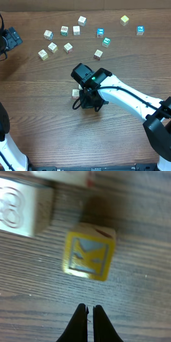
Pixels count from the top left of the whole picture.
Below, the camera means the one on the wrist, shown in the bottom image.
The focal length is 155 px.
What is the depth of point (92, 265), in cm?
9.8
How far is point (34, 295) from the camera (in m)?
0.153
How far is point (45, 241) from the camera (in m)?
0.129
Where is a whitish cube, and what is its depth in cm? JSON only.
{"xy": [15, 205], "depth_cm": 8.9}
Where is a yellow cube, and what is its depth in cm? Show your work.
Position in the image: (88, 253)
Opposite edges: (65, 246), (112, 256)
Apparent size = √((112 - 65)² + (256 - 246)²) = 48 px
Physical size ≈ 3.0 cm
Depth = focal length · physical size / apparent size = 155 · 3.0 / 48 = 9.7 cm
